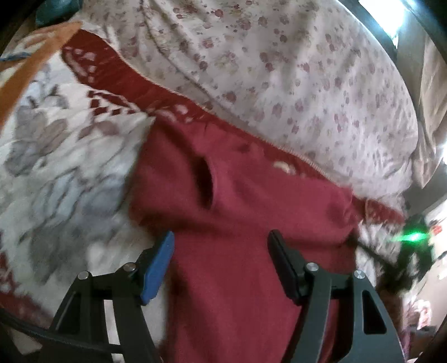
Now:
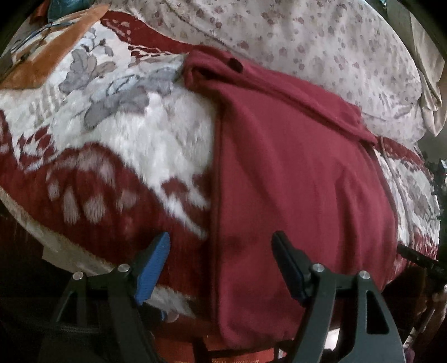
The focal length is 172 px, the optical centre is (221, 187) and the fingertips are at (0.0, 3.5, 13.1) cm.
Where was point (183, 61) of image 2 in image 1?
[137, 156]
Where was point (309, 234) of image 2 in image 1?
out of view
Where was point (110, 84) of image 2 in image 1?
[51, 187]
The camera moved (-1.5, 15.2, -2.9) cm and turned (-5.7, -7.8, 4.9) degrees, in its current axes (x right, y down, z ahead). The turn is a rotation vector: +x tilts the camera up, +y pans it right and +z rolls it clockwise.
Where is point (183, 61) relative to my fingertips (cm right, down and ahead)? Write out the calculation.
Match in image 1: (137, 156)
Lens distortion: too large to triangulate
Depth by eye ≈ 22.0 cm
Right of the camera ≈ -6.0 cm
Down from the camera ≈ -20.4 cm
Offset = (right, down, depth) − fingertips = (-6.0, -20.4, 22.0) − (0.0, 3.5, 13.1) = (-6.0, -23.9, 8.9) cm
Is that point where the fingertips would close? no
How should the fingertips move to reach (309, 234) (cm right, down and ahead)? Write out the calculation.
Match in image 1: out of view, so can't triangulate
Depth by eye ≈ 13.9 cm
Right of the camera ≈ 8.1 cm
Down from the camera ≈ 4.3 cm
Offset = (right, down, depth) − fingertips = (8.1, 4.3, 13.9) − (0.0, 3.5, 13.1) = (8.1, 0.8, 0.8) cm
Is that point where the fingertips would close? no
